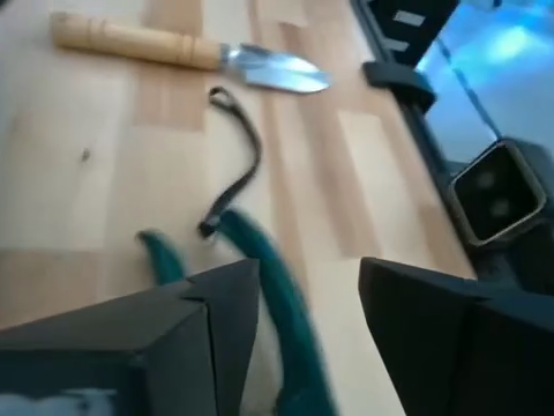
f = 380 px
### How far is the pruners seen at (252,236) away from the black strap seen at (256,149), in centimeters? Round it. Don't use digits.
Six centimetres

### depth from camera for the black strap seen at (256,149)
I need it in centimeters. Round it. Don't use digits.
Twenty-one centimetres

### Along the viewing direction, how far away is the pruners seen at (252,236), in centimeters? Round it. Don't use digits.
Seventeen centimetres

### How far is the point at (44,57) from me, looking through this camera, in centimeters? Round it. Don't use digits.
Twenty-one centimetres

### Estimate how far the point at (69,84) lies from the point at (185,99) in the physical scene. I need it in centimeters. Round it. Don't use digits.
Six centimetres

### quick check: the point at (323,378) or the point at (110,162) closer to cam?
The point at (323,378)

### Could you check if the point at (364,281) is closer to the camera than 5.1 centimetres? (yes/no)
No

